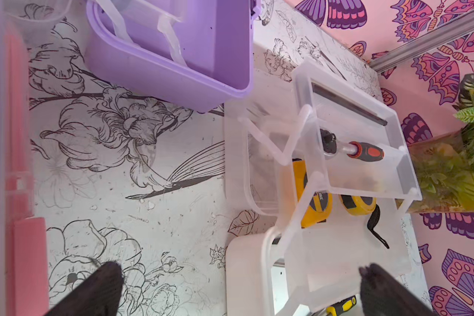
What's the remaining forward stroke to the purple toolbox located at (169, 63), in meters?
0.144

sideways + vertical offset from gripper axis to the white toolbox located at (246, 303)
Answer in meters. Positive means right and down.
0.003, 0.152

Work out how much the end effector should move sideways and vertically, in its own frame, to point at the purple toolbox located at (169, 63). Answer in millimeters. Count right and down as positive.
-60, -44

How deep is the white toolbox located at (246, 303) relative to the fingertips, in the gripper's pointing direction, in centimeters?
8.1

